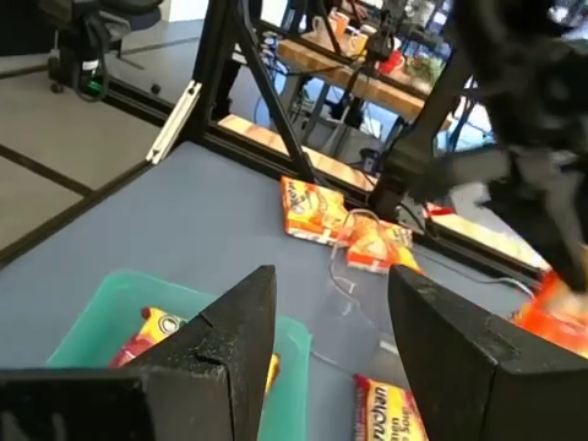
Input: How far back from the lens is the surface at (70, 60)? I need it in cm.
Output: 69.9 centimeters
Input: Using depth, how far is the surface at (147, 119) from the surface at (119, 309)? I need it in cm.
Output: 44.5 centimeters
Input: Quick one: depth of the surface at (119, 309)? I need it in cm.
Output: 36.8 centimeters
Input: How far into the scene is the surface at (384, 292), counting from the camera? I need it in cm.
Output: 55.7 centimeters
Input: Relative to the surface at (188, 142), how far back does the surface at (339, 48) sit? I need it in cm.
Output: 105.0 centimeters
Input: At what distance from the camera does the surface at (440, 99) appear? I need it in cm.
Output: 56.2 centimeters
